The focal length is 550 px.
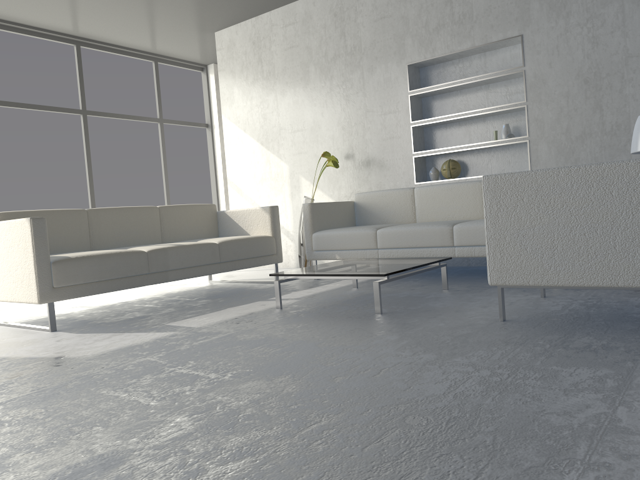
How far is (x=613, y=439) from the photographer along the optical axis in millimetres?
1097

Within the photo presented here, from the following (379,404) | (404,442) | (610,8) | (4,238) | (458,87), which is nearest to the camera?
(404,442)

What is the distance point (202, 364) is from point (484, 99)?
3376mm

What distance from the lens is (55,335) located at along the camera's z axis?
2.74m

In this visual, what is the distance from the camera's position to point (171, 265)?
341 cm

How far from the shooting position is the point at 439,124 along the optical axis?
182 inches

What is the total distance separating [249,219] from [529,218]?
8.59 feet

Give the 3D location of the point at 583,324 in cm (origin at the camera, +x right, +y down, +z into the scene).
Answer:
(100, 32, 210)

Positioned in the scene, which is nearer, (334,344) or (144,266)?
(334,344)

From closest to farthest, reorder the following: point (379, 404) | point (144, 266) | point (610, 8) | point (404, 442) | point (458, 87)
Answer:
point (404, 442)
point (379, 404)
point (144, 266)
point (610, 8)
point (458, 87)

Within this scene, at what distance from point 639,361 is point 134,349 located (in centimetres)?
181

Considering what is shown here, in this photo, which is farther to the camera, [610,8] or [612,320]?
[610,8]

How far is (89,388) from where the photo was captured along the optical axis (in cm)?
175

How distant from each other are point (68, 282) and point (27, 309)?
1.23m

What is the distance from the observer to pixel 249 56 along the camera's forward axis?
558cm

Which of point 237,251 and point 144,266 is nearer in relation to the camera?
point 144,266

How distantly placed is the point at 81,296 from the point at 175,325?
610 millimetres

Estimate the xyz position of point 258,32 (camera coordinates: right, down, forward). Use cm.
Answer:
(-61, -205, 548)

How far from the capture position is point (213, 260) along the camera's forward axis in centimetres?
369

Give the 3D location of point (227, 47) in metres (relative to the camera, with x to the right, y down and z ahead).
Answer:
(-0.96, -2.00, 5.75)

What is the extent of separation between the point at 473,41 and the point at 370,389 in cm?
344

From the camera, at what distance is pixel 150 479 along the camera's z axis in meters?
1.08

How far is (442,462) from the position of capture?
1.05 meters
